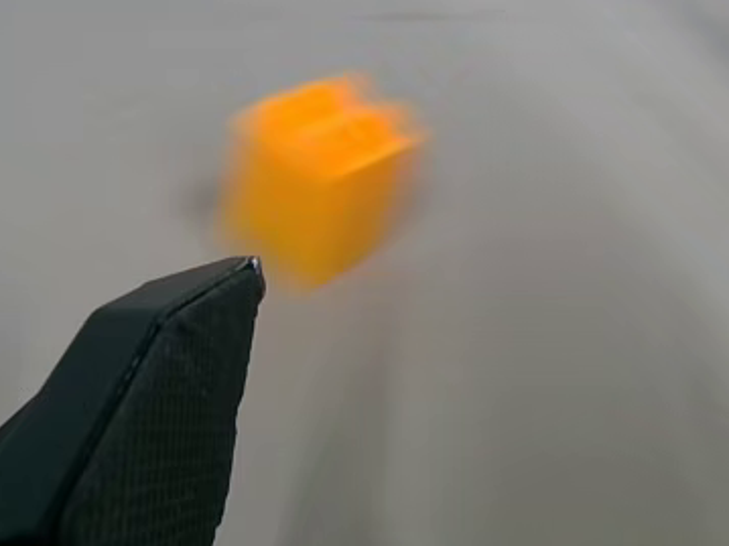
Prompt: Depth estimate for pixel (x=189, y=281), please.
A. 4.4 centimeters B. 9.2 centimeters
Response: B

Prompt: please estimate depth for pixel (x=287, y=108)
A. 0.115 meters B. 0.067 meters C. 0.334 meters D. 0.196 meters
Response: D

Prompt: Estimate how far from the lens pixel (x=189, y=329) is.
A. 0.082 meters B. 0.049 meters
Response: A

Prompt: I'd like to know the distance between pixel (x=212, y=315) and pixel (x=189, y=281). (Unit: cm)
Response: 0.7 centimeters

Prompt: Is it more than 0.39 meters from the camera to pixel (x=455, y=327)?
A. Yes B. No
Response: B

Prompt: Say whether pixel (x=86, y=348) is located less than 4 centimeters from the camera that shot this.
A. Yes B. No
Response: B

